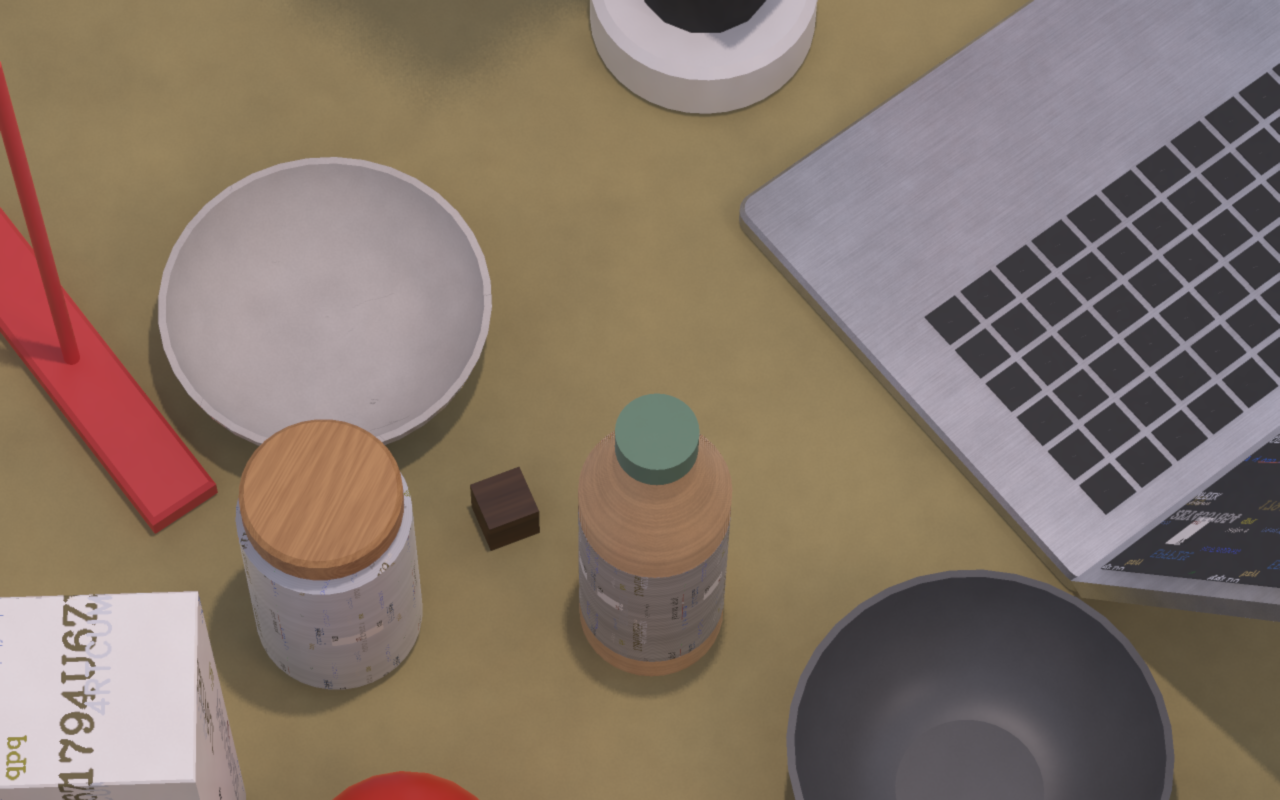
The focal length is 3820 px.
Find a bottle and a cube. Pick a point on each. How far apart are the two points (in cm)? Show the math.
Bottle: at (653, 539), depth ≈ 137.9 cm
Cube: at (505, 508), depth ≈ 149.4 cm
Gap in the image plane ≈ 5.8 cm
Depth gap = 149.4 - 137.9 = 11.5 cm
Total distance = √(gap in the image plane² + depth gap²) = √(5.8² + 11.5²) = 12.9 cm
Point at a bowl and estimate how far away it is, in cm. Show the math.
Pixel: (325, 300)
Opposite edges: (158, 302), (490, 299)
Span in the image = √((490 - 158)² + (302 - 299)²) = 332 px
True span ≈ 13.2 cm
Depth = focal length · true span / span in the image = 3820 · 13.2 / 332 = 151.9 cm
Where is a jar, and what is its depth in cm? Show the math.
Pixel: (330, 554)
Opposite edges: (245, 568), (415, 540)
Span in the image = √((415 - 245)² + (568 - 540)²) = 172 px
True span ≈ 6.3 cm
Depth = focal length · true span / span in the image = 3820 · 6.3 / 172 = 139.9 cm
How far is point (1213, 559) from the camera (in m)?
1.421
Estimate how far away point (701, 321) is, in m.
1.555
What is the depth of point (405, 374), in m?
1.539
